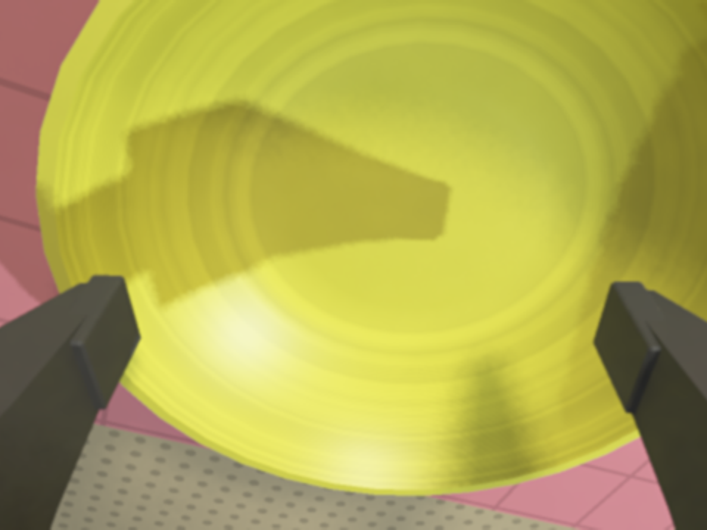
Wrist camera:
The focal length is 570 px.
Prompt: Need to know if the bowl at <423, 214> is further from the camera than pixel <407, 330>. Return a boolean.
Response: False

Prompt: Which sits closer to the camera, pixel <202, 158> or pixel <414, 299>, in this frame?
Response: Pixel <202, 158>.

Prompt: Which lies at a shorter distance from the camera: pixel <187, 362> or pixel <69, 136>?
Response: Pixel <69, 136>.

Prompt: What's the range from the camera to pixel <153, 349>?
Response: 142 mm.

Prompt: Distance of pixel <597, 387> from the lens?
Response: 152 mm.

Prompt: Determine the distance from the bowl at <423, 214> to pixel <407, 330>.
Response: 40 mm.

